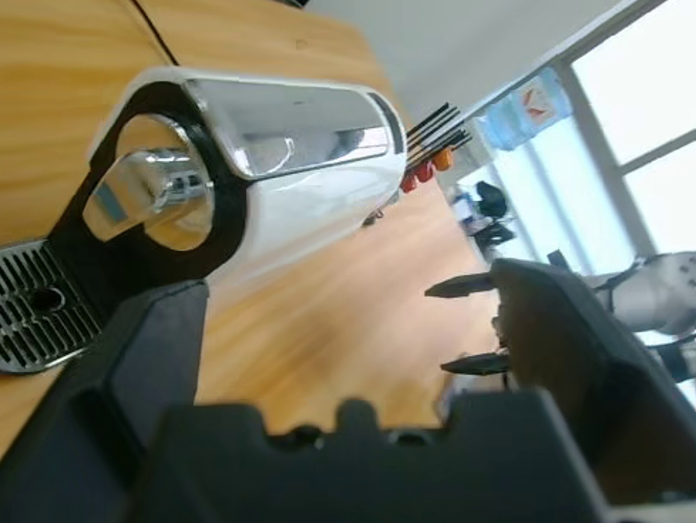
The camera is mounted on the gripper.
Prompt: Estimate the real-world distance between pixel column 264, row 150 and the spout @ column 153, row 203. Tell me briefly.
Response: About 0.2 ft.

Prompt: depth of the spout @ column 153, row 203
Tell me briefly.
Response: Estimated at 0.6 ft.

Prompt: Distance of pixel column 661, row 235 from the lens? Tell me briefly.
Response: Somewhere near 6.9 ft.

